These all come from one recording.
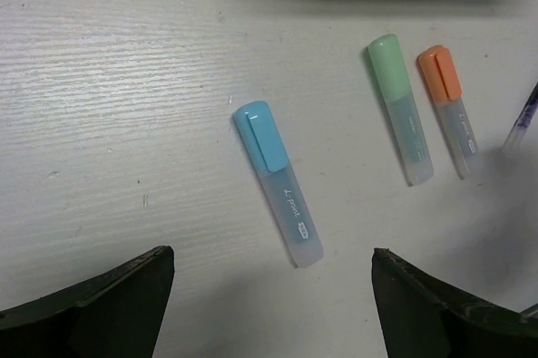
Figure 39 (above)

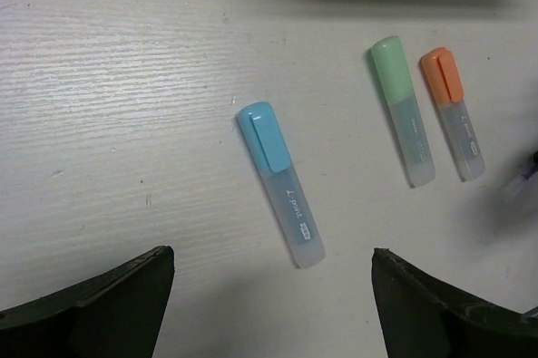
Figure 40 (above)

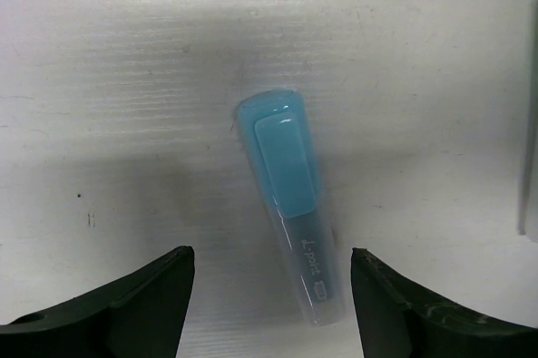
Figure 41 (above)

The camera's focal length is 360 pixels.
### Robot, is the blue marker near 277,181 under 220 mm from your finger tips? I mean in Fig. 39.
yep

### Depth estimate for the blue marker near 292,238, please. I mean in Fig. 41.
150 mm

